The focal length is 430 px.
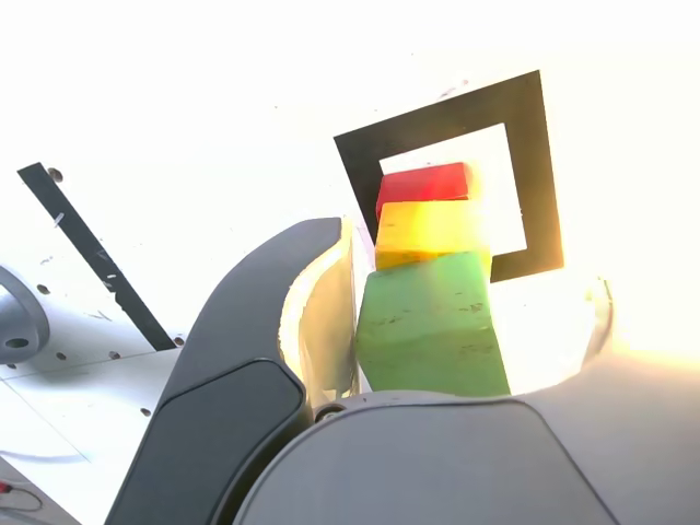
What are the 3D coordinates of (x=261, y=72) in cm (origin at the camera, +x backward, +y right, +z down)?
(-20.3, -4.1, -9.1)

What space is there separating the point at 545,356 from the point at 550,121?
14.7 cm

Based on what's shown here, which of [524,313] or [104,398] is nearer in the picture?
[524,313]

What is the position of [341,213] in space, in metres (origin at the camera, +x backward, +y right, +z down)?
(-0.236, -0.003, -0.027)

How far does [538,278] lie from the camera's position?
239 millimetres

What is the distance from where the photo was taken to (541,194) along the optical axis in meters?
0.213

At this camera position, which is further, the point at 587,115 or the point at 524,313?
the point at 524,313

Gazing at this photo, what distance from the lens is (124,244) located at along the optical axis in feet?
0.892

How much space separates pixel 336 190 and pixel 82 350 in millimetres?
255

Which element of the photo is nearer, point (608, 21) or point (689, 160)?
point (608, 21)

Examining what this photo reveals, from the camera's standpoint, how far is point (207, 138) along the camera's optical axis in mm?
225

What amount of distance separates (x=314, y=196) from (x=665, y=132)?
16.8 cm

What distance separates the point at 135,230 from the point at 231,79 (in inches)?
4.63

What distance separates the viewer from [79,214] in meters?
0.265

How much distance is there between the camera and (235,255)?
10.33 inches

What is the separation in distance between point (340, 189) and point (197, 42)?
9.8 cm

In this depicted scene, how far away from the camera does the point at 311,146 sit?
21.8cm

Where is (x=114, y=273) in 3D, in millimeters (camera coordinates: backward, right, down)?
(-287, -157, 7)

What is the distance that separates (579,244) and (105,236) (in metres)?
0.281

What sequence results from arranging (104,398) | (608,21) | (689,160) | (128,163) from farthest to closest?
(104,398) > (128,163) > (689,160) > (608,21)

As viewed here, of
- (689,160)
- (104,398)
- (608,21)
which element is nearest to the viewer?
(608,21)

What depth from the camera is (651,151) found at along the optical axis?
0.195 metres

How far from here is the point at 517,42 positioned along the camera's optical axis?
18.0 centimetres
